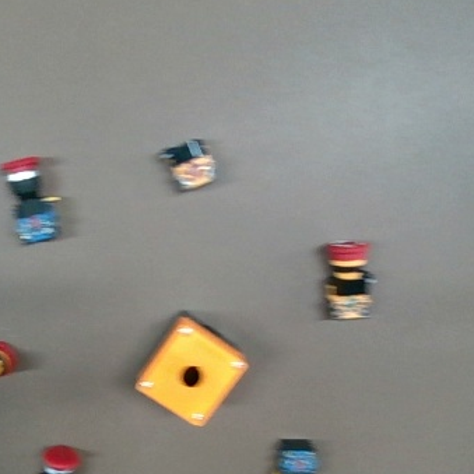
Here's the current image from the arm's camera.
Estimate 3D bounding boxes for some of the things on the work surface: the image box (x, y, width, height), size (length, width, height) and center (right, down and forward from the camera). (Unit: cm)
- small toy figurine: [1, 157, 59, 86], [7.8, 3.8, 3.0], [-19.3, -3.6, 51.0] cm
- small toy figurine: [324, 240, 49, 80], [8.2, 4.4, 2.8], [10.7, 4.5, 55.3] cm

